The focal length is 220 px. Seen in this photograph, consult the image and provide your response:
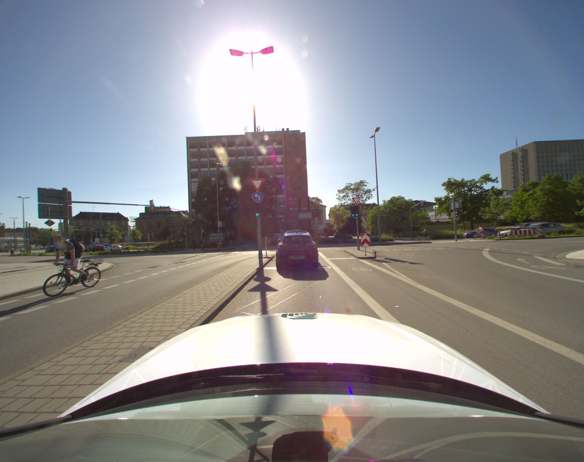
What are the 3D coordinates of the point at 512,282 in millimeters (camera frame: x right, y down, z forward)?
(6077, 1451, 6129)

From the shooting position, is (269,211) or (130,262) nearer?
(130,262)

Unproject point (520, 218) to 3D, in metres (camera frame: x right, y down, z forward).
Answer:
(45.87, -2.22, 44.60)

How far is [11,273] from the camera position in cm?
1305

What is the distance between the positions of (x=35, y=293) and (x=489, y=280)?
46.0 feet

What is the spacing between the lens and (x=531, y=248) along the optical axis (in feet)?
40.6

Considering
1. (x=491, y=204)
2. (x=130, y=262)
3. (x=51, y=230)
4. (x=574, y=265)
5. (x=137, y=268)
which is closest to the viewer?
(x=574, y=265)

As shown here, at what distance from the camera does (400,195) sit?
4571 centimetres

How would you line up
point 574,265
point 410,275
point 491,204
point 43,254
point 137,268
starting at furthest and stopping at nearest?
point 43,254 → point 491,204 → point 137,268 → point 574,265 → point 410,275

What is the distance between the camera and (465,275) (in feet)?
23.3

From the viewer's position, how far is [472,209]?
40.9 meters

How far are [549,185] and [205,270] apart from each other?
6782cm

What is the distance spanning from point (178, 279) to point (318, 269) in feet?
16.9

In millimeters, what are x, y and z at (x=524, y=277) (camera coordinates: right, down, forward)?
(6917, 1431, 6610)

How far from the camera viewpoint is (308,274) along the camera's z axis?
7759 millimetres

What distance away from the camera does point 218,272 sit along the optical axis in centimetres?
864

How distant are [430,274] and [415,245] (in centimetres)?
1263

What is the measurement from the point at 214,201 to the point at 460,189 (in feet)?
173

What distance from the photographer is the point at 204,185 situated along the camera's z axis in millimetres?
49605

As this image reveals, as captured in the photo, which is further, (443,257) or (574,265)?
(443,257)

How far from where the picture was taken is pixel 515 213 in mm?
43944

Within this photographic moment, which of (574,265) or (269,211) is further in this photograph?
(269,211)

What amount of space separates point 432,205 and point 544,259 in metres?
73.8
